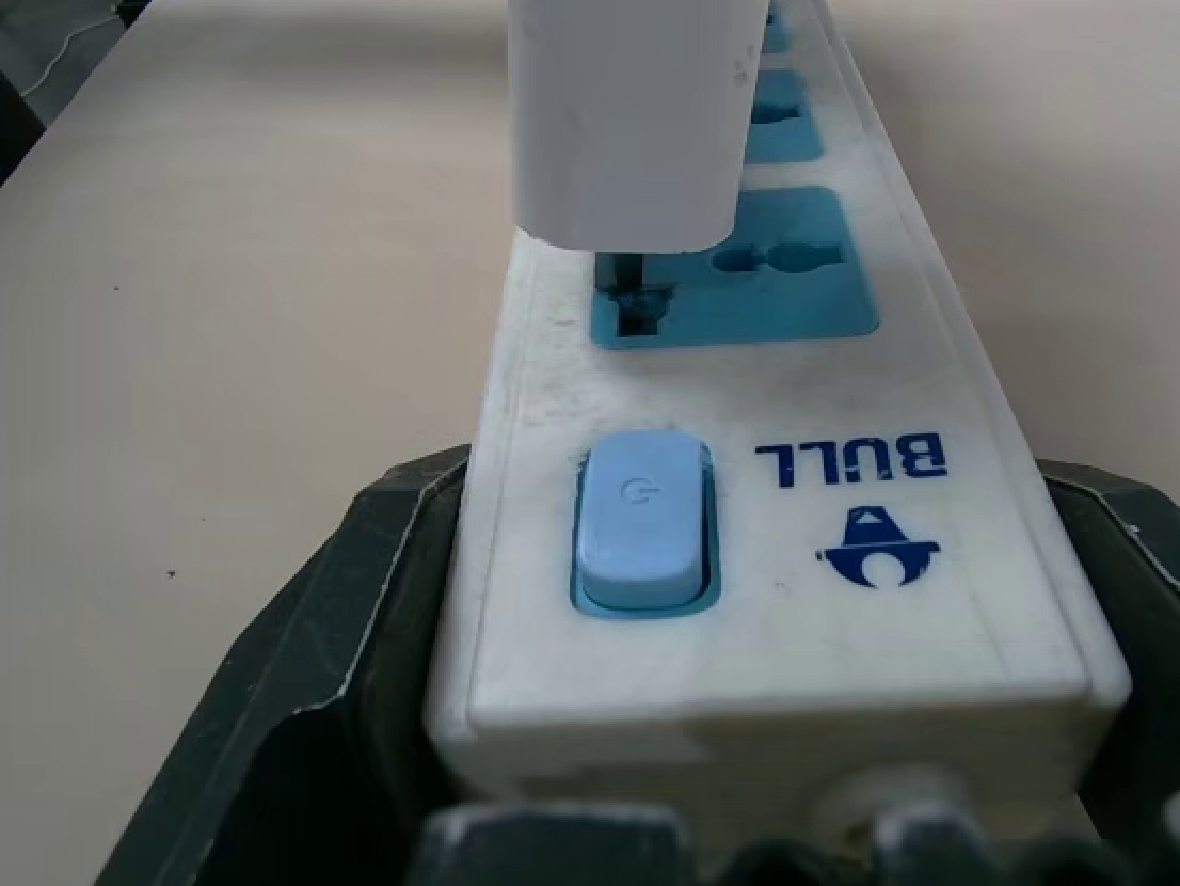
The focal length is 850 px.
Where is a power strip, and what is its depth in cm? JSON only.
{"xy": [846, 677], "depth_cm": 6.2}
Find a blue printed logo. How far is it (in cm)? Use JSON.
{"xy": [869, 532], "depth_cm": 7.0}
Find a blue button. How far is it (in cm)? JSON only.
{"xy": [643, 528], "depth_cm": 6.7}
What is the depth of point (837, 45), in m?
0.151
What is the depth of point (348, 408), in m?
0.135
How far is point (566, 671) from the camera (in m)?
0.063
